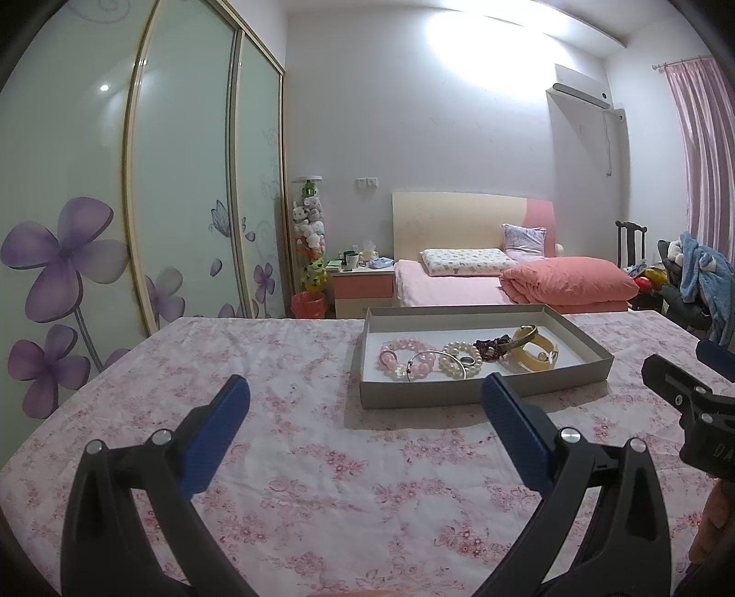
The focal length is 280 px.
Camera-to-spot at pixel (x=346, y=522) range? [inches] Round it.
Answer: 6 inches
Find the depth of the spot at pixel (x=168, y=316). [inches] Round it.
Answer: 36 inches
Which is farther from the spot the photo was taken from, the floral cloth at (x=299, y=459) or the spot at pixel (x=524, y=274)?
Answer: the spot at pixel (x=524, y=274)
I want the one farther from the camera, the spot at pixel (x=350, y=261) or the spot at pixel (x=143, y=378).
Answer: the spot at pixel (x=350, y=261)
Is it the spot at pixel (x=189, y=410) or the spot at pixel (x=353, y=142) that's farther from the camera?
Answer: the spot at pixel (x=353, y=142)
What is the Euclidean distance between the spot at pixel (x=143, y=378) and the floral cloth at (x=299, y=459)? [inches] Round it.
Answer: 11 inches
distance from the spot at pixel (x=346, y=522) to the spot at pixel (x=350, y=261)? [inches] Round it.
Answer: 80 inches
